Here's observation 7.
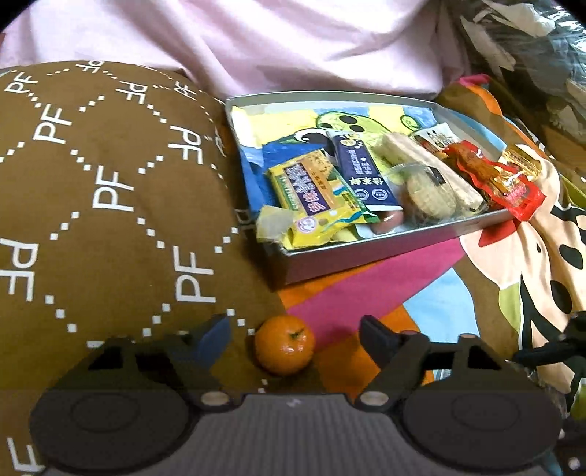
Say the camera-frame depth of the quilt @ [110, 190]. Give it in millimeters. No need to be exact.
Depth: 129 millimetres.
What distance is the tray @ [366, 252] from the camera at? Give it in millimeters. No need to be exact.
Depth: 175 millimetres.
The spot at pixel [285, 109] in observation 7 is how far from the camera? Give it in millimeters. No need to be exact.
Roughly 319 millimetres.
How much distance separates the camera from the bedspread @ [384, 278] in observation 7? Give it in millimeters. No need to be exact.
190 millimetres, roughly.
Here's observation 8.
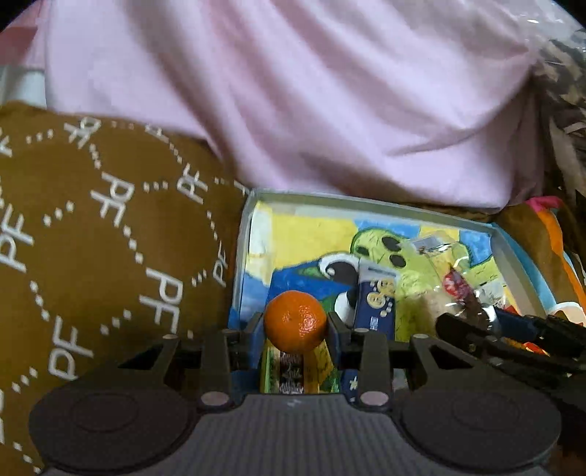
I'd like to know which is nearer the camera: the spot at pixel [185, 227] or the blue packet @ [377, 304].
Should be the spot at pixel [185, 227].
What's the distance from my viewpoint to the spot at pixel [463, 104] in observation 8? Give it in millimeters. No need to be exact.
Its depth is about 284 millimetres.
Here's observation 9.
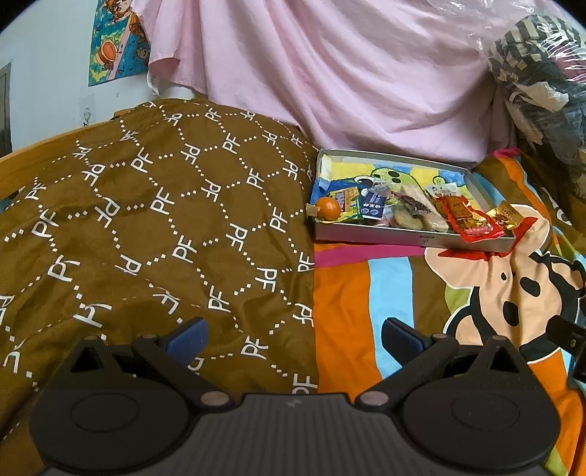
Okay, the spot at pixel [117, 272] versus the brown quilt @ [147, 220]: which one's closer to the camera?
The spot at pixel [117, 272] sits closer.
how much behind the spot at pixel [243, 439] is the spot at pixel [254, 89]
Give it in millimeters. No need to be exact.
449 millimetres.
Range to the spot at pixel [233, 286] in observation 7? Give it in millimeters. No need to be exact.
About 164 millimetres from the camera.
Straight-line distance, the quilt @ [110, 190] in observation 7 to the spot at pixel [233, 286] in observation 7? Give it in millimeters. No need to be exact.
Straight line: 97 millimetres.
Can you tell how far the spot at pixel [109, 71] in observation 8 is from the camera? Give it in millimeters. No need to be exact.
173 millimetres or so.
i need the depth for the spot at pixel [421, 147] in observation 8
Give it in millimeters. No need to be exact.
Around 303 millimetres.
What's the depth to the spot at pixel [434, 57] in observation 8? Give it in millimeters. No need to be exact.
Depth: 256 millimetres.
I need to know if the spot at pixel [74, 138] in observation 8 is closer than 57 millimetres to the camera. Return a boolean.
False
